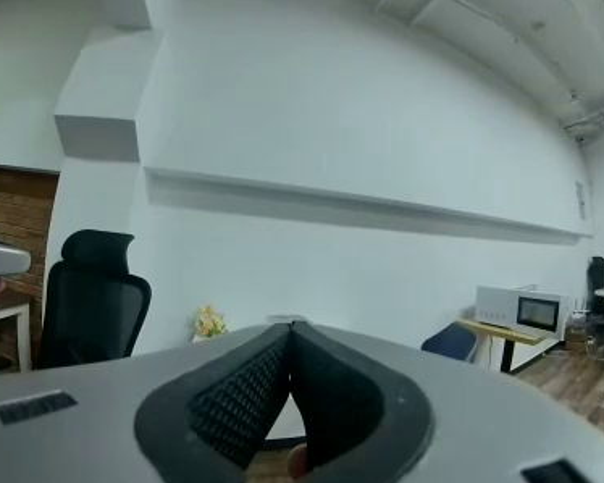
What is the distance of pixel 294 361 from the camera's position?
10.7 centimetres

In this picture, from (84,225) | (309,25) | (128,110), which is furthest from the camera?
(309,25)

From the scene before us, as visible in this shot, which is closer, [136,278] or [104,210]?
[136,278]

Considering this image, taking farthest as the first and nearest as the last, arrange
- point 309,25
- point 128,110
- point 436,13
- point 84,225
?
point 436,13, point 309,25, point 84,225, point 128,110

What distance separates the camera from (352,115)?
1.218m

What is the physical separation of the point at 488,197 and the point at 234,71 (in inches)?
73.47

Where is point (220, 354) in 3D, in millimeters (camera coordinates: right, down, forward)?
(-29, 42, 85)

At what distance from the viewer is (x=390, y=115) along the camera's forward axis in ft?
4.252

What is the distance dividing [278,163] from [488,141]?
67.90 inches

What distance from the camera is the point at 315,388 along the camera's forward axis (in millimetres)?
95

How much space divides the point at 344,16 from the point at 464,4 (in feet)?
3.030

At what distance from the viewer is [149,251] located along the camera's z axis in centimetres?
106.7

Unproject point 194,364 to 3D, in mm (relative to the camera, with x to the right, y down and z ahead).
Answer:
(-36, 43, 77)

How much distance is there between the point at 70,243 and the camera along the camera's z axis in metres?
0.748

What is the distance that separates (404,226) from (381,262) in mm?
276

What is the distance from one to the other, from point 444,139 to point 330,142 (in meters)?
0.872

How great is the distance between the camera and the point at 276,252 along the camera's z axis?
124.6cm

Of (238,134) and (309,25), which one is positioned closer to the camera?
(238,134)

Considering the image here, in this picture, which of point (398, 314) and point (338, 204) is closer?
point (338, 204)

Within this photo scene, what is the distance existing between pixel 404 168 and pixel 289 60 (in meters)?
0.897

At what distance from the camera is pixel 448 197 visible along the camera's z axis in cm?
139.4

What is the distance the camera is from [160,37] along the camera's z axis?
765 millimetres

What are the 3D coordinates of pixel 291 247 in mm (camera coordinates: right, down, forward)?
(-54, 35, 1267)
